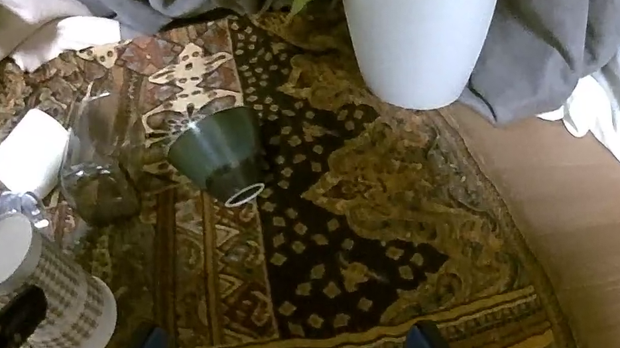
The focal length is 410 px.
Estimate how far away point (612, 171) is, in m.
0.291
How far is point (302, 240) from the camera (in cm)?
28.2
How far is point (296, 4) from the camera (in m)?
0.288
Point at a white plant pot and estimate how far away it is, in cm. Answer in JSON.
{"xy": [420, 20], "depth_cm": 26.6}
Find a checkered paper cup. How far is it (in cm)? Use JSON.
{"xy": [11, 256], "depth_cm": 18.3}
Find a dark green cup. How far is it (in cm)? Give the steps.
Position in the image: (217, 152)
Edge pixels: (185, 175), (262, 146)
Span in pixels = sqrt((262 - 185)**2 + (175 - 146)**2) = 82 px
Physical span ~ 5.8 cm
Depth = focal length * physical span / span in pixels = 410 * 5.8 / 82 = 29.0 cm
